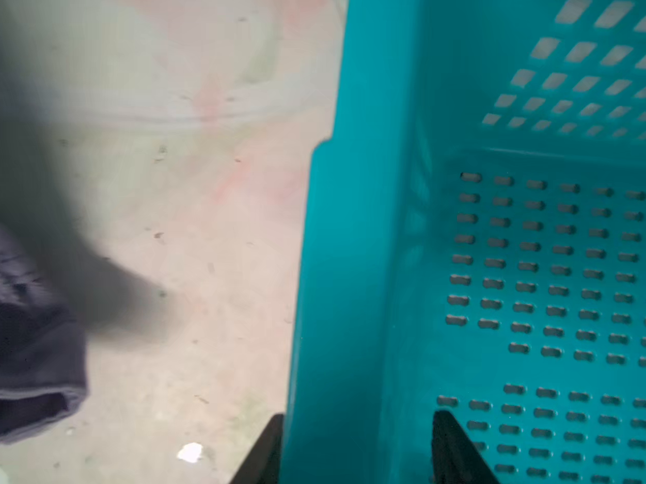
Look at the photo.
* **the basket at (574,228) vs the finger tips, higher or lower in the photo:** higher
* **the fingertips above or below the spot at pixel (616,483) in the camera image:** above
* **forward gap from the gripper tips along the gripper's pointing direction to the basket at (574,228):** 7.4 cm
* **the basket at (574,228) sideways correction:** 9.7 cm right
